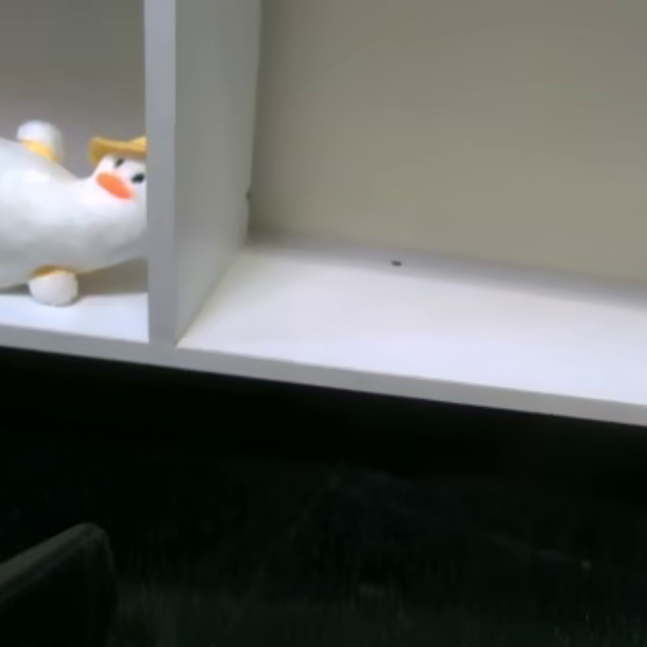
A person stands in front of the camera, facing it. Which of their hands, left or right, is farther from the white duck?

Left

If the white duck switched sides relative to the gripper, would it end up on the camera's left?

No

